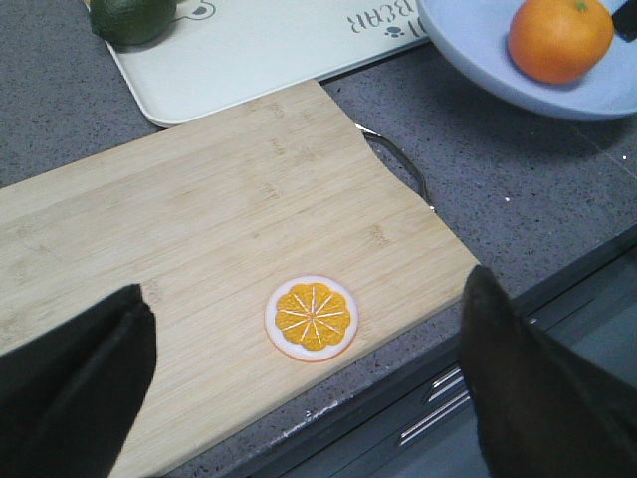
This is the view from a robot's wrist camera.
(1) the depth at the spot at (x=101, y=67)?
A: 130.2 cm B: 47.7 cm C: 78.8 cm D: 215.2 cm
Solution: B: 47.7 cm
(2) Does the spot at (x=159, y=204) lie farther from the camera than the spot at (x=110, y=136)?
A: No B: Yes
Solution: A: No
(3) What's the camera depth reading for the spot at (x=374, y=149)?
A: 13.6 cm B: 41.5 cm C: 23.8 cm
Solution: B: 41.5 cm
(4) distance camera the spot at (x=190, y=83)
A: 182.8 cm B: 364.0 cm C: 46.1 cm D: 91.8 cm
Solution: C: 46.1 cm
